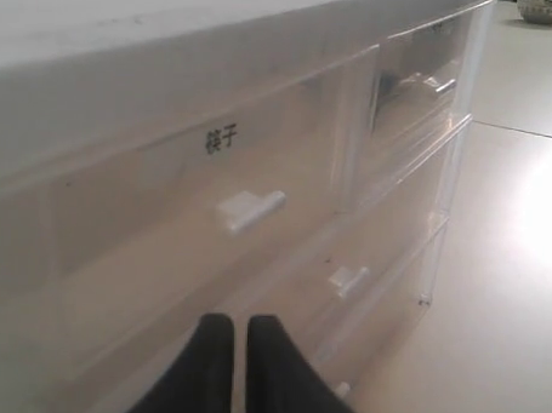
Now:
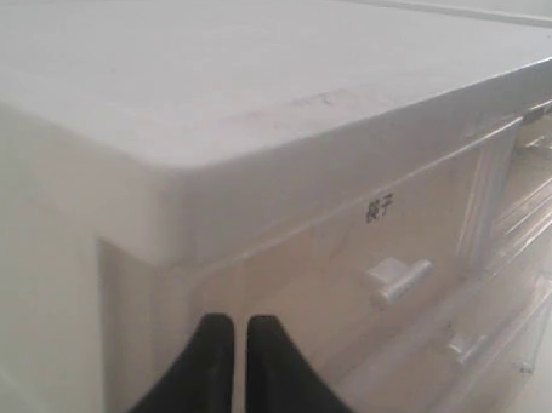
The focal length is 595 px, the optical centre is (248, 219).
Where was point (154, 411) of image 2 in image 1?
on the gripper
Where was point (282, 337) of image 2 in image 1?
on the gripper
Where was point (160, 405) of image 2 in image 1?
on the gripper
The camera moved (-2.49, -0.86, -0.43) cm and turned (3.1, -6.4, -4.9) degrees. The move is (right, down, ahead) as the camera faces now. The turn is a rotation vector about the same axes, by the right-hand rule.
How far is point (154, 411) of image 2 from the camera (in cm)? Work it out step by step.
Match in image 1: it moves with the camera, so can't triangulate
Depth by eye ≈ 7.8 cm
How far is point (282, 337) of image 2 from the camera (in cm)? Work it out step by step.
Match in image 1: it moves with the camera, so can't triangulate
Depth by eye ≈ 10.0 cm
